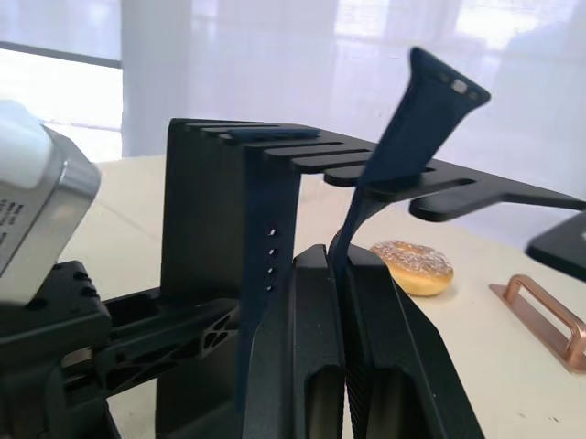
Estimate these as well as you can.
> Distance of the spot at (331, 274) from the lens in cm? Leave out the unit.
7.5
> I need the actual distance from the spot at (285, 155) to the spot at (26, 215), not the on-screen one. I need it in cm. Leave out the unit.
6.3
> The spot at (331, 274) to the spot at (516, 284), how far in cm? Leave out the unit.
40.2
